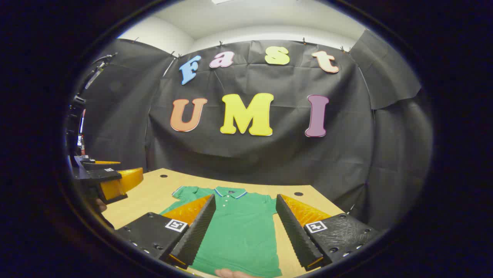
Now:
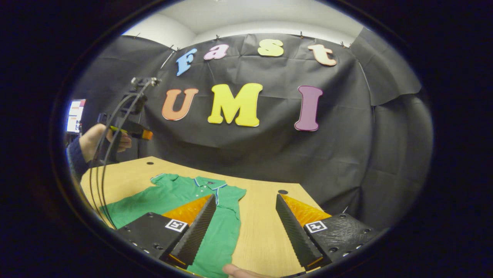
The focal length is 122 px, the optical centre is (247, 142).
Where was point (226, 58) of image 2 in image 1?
[233, 66]
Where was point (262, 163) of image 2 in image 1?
[276, 169]
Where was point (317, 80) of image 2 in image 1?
[323, 88]
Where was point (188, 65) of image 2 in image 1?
[193, 74]
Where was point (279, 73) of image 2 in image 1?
[287, 82]
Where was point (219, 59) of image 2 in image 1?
[226, 67]
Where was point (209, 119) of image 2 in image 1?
[222, 130]
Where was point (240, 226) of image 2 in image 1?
[272, 228]
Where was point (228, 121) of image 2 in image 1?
[242, 131]
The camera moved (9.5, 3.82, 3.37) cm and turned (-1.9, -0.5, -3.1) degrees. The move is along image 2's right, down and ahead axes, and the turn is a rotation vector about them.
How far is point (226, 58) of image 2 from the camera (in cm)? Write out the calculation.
Match in image 1: (233, 66)
Lens distortion: too large to triangulate
Depth ≈ 73.2 cm
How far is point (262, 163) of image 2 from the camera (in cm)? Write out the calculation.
Match in image 1: (276, 169)
Lens distortion: too large to triangulate
Depth ≈ 73.8 cm
